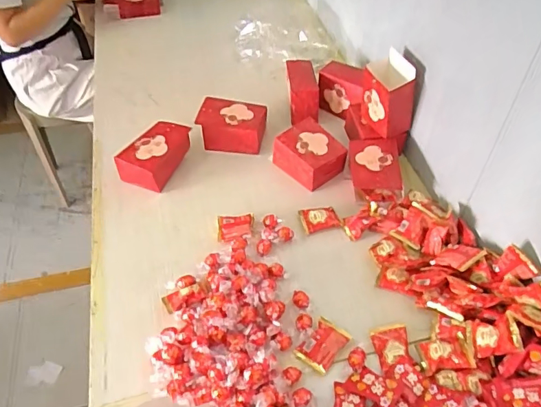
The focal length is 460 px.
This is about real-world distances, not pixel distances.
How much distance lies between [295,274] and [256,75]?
828 millimetres

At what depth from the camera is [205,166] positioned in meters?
1.09

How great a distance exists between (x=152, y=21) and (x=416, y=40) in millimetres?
905

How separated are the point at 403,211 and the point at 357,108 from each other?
31.4 centimetres

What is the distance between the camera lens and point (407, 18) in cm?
123.2

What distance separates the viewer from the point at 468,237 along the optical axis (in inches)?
33.29

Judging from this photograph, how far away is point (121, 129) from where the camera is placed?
1.43 m

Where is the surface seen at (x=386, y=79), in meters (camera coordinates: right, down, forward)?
(0.261, -0.276, 1.036)

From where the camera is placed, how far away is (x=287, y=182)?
1026 mm

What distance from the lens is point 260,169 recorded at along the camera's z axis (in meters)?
1.07

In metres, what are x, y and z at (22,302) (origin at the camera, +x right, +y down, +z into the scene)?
(-0.946, 0.379, 1.781)

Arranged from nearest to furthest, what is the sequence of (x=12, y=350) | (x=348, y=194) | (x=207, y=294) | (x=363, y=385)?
(x=363, y=385) → (x=207, y=294) → (x=348, y=194) → (x=12, y=350)

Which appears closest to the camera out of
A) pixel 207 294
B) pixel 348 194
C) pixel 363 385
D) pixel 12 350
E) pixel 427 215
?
pixel 363 385

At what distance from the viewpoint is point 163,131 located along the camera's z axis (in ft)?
3.41

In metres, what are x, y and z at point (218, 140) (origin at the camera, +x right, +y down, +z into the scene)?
(-0.123, -0.149, 1.107)

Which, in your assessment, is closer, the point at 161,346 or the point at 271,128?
the point at 161,346

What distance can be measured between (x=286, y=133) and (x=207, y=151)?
0.20 metres

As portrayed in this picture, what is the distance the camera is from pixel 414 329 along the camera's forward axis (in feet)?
2.56

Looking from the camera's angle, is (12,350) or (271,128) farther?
(12,350)

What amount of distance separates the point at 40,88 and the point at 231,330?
1.34 m

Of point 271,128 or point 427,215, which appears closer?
point 427,215

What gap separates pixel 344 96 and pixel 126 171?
545mm

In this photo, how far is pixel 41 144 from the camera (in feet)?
7.08
